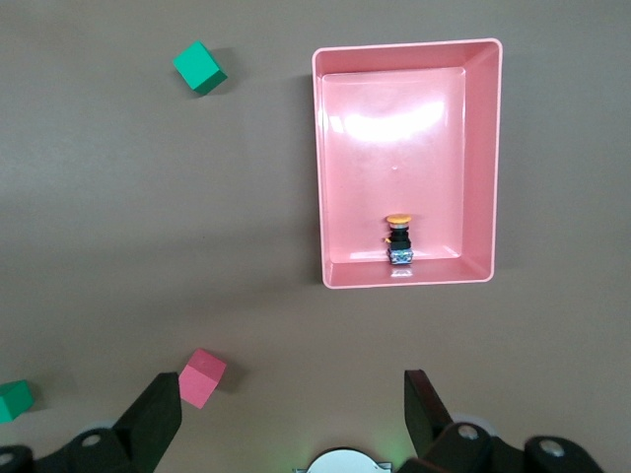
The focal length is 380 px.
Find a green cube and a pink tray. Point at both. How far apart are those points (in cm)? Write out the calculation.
Green cube: pixel (195, 63), depth ≈ 53.5 cm
Pink tray: pixel (408, 112), depth ≈ 58.6 cm
Difference across the image ≈ 31.7 cm
Depth difference = 58.6 - 53.5 = 5.1 cm
Straight-line distance = √(difference across the image² + depth difference²) = √(31.7² + 5.1²) = 32.1 cm
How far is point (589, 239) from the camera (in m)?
0.621
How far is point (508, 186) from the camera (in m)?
0.606
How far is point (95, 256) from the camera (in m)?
0.647
